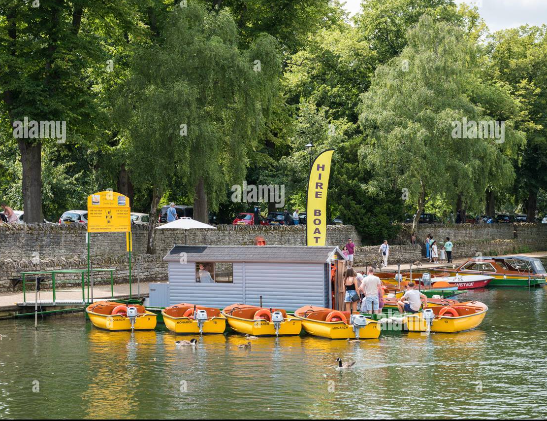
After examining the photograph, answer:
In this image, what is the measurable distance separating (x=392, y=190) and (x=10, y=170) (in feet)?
91.7

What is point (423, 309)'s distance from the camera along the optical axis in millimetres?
25219

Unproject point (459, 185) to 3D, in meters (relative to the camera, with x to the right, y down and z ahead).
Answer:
(11.82, -1.58, 48.92)

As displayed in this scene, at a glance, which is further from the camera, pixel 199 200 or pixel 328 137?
pixel 328 137

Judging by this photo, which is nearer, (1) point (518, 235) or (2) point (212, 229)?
(2) point (212, 229)

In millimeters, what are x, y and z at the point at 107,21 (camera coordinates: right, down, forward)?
(-8604, -9790, 39514)

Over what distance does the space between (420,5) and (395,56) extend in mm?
6105

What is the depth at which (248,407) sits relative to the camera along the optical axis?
1499cm

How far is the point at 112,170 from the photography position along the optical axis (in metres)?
49.8

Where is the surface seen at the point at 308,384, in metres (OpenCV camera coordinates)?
(0.78, 3.89, 17.03)

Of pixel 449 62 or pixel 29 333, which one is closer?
pixel 29 333

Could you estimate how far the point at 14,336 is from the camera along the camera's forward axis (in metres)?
23.5

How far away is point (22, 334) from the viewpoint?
78.0 feet

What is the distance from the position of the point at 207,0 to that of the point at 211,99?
8.83 meters

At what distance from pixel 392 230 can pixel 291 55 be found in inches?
683

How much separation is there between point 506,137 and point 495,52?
12939 millimetres

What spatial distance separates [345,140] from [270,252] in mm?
28438

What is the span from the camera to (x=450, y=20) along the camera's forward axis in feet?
182

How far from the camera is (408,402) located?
15.5 metres

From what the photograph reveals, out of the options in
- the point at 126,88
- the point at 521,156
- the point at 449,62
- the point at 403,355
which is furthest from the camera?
the point at 521,156

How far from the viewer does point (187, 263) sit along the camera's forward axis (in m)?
26.9

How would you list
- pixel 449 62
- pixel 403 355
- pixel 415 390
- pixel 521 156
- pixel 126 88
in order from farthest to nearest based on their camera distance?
1. pixel 521 156
2. pixel 449 62
3. pixel 126 88
4. pixel 403 355
5. pixel 415 390

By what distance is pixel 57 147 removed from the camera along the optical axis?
48.1 metres
